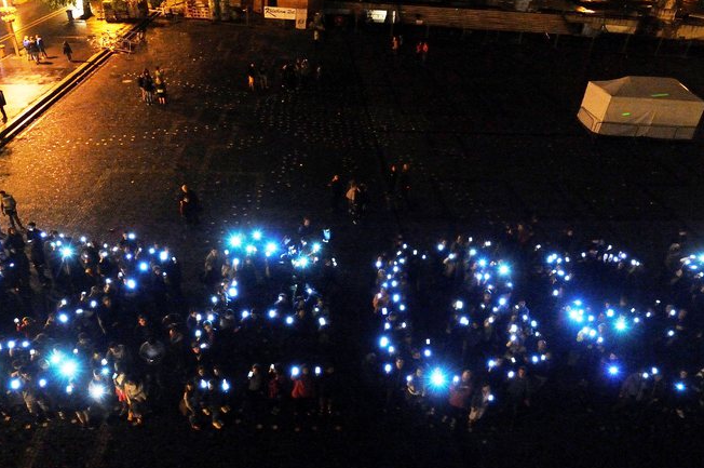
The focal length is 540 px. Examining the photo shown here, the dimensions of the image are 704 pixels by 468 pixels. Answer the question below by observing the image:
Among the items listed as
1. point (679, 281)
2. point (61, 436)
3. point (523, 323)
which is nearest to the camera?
point (61, 436)

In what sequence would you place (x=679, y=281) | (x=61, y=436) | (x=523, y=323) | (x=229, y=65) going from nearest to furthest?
(x=61, y=436), (x=523, y=323), (x=679, y=281), (x=229, y=65)

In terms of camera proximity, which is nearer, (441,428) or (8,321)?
(441,428)

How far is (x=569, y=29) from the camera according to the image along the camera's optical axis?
43101 mm

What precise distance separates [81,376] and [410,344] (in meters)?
6.38

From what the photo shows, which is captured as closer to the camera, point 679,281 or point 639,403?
point 639,403

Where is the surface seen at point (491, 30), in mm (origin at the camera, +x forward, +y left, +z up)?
(40475, -10379, 15076)

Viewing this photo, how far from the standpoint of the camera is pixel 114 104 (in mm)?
24548

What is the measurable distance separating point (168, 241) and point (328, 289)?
213 inches

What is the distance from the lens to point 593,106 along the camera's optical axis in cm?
2412

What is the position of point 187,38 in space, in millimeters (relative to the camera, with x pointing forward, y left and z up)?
(35103, 10795, 12732)

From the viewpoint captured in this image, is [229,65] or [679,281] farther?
[229,65]

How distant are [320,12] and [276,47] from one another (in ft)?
27.2

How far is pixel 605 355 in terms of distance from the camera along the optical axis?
11.0 meters

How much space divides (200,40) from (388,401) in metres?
30.7

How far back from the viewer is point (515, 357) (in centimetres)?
1065

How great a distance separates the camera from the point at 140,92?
2601 cm

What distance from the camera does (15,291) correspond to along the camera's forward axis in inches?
500

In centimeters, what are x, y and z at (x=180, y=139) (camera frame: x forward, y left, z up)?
(2137, 686, 373)

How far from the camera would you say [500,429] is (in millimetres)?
10323

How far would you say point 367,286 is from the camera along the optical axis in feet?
45.3

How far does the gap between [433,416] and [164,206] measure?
10.9 m

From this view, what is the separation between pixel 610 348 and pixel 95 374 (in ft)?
33.4
